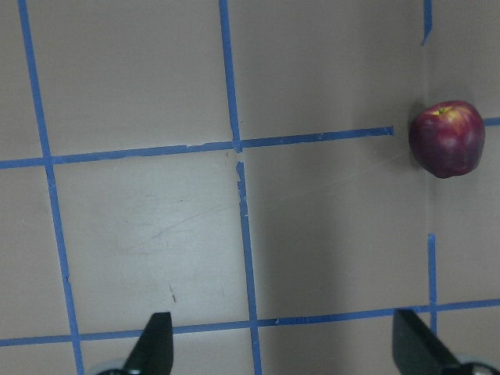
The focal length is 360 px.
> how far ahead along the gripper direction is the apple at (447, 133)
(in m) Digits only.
0.241
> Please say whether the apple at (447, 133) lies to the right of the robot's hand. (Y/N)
Y
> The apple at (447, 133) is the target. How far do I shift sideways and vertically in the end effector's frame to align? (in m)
0.195 to the right / 0.091 up
